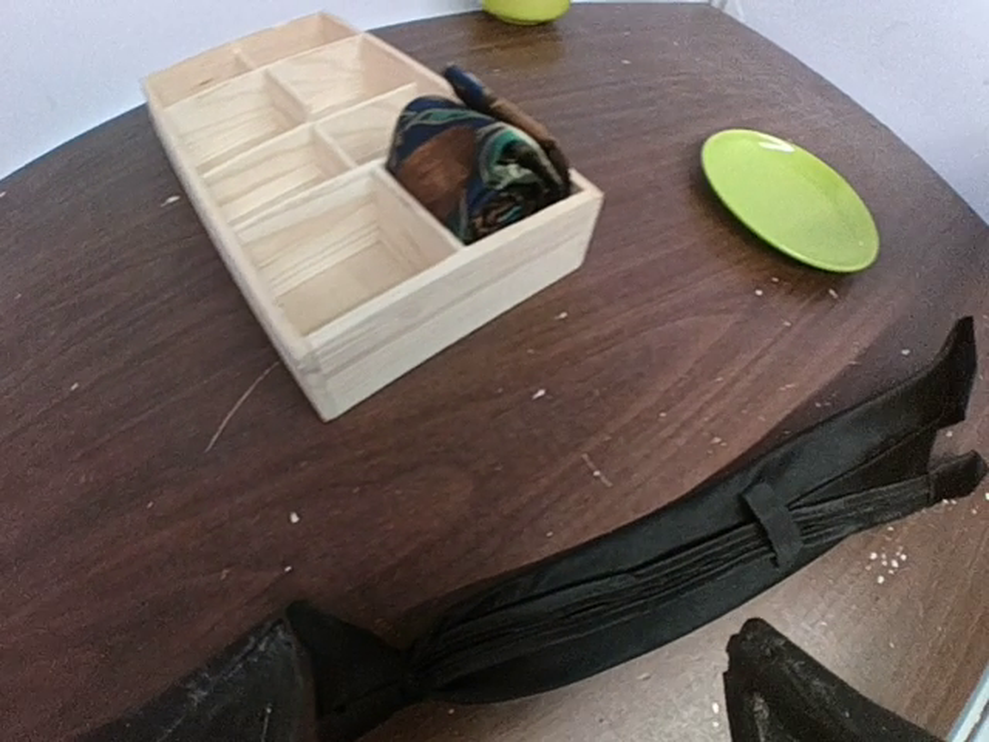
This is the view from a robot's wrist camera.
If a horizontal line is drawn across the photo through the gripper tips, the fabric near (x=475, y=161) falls above it.
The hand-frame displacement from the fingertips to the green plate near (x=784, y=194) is 21 cm to the right, 8 cm up and 31 cm forward.
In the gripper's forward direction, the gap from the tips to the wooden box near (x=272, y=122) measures 30 cm.
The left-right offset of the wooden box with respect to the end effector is 17 cm to the left.
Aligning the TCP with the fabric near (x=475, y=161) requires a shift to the left.
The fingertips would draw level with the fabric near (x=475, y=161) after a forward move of 15 cm.
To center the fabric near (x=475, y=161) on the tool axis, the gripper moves 2 cm to the left and 9 cm up.
